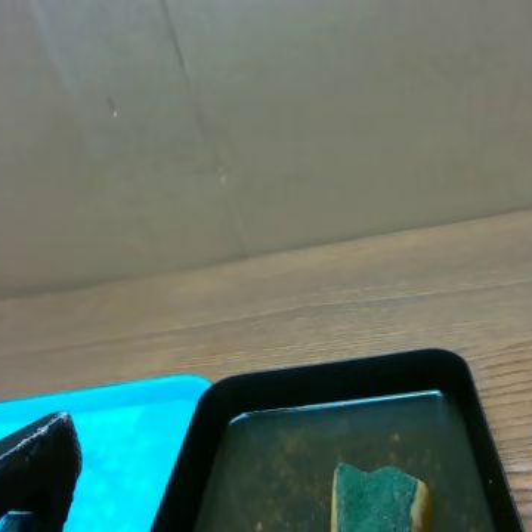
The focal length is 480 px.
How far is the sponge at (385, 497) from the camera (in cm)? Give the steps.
Actual size: about 5.1 cm
Opposite edges: (333, 497), (429, 497)
Size in the image = 429 - 333 = 96 px
Distance from the camera = focal length * actual size / size in the image = 480 * 5.1 / 96 = 25.5 cm
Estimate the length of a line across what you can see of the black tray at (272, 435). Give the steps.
Actual size: about 19.0 cm
Opposite edges: (185, 440), (492, 440)
Size in the image = 492 - 185 = 307 px
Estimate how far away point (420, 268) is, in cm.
52.1
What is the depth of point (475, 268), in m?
0.495
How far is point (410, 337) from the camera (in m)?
0.417
